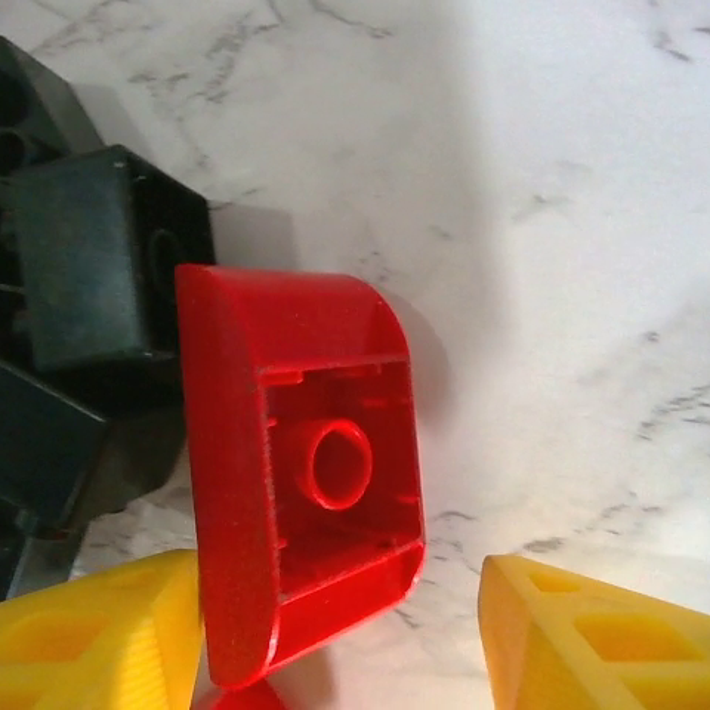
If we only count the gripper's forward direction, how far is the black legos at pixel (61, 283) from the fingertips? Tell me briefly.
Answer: The black legos at pixel (61, 283): 0.5 inches.
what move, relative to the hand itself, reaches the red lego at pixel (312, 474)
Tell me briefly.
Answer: I'd say 0.2 inches left, 0.9 inches up and 0.0 inches back.
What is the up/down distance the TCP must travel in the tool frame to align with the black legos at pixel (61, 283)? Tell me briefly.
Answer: Approximately 1.8 inches up.
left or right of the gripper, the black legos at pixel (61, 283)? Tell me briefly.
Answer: It's left for the black legos at pixel (61, 283).
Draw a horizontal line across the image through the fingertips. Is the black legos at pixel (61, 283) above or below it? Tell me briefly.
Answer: In the image, the black legos at pixel (61, 283) is above the fingertips.
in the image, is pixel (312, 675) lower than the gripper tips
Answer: Yes.
